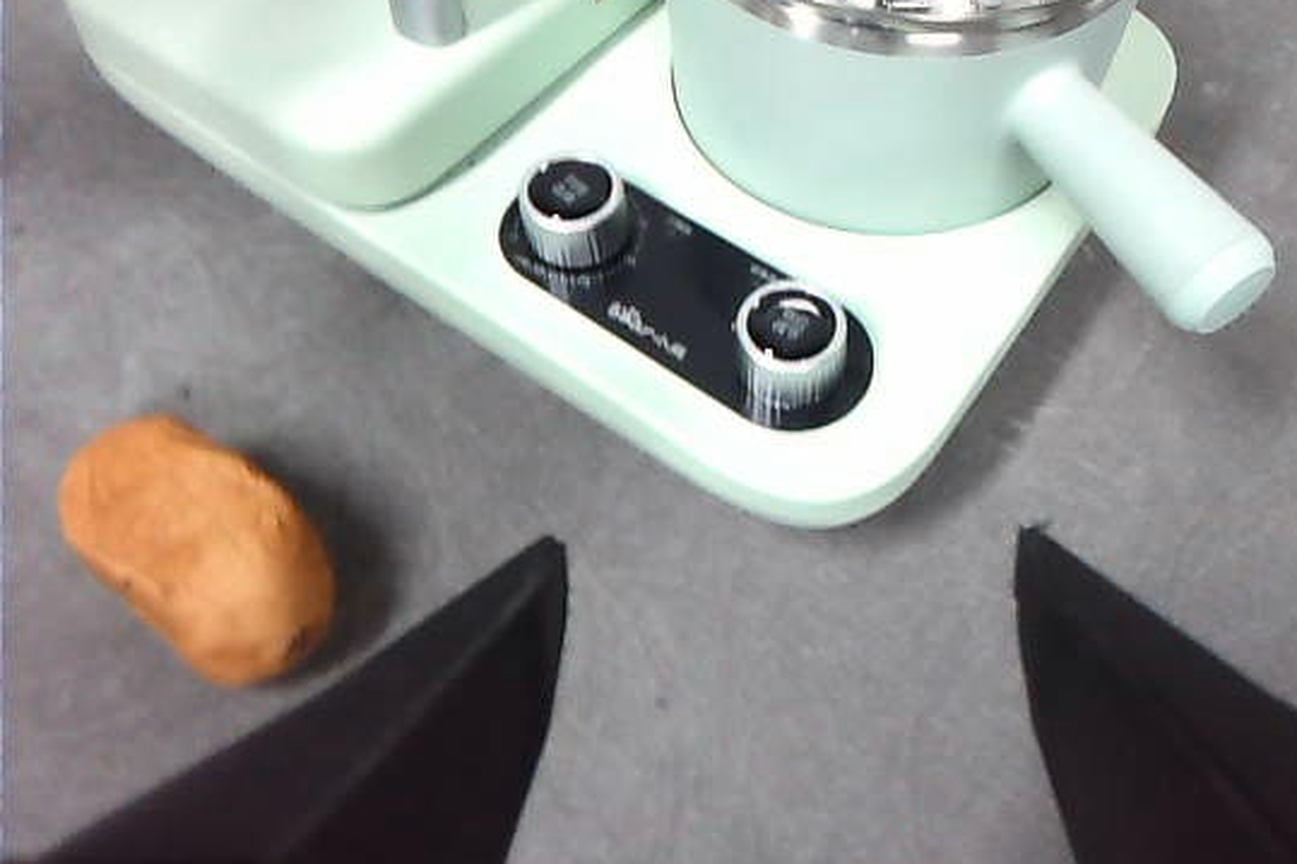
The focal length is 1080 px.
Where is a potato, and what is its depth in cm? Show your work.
Position in the image: (198, 549)
Edges: (94, 437), (313, 650)
Size in the image = sqrt((313 - 94)**2 + (650 - 437)**2) = 305 px
Actual size ~ 9.1 cm
Distance from the camera = focal length * actual size / size in the image = 1080 * 9.1 / 305 = 32.2 cm
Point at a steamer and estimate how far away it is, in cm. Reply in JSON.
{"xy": [891, 97], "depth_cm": 30.8}
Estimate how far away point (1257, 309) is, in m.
0.416
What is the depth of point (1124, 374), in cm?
39.8
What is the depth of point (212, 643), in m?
0.300
